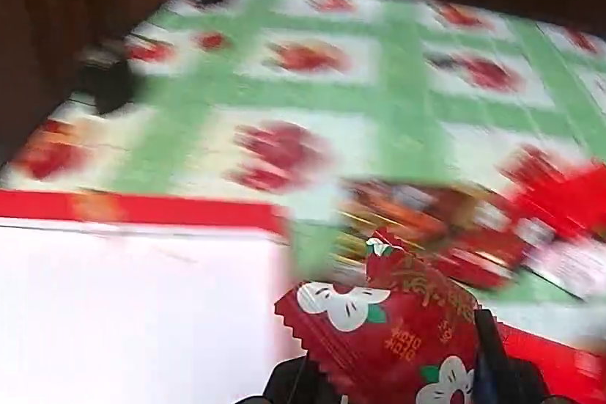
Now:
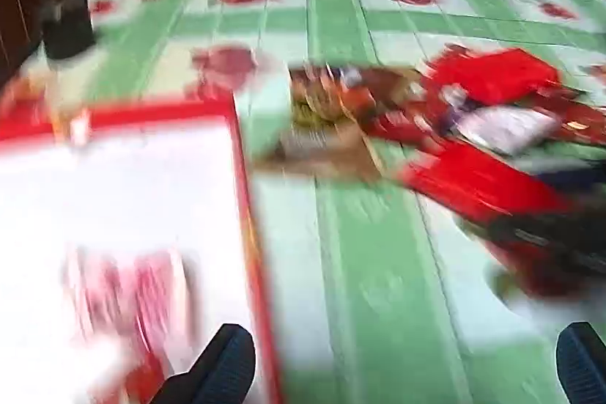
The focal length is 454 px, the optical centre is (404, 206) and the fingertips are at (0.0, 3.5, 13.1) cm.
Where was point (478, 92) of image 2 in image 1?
[558, 225]
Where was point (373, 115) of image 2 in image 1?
[438, 245]
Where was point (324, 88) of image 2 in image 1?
[384, 208]
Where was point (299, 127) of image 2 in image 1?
[352, 255]
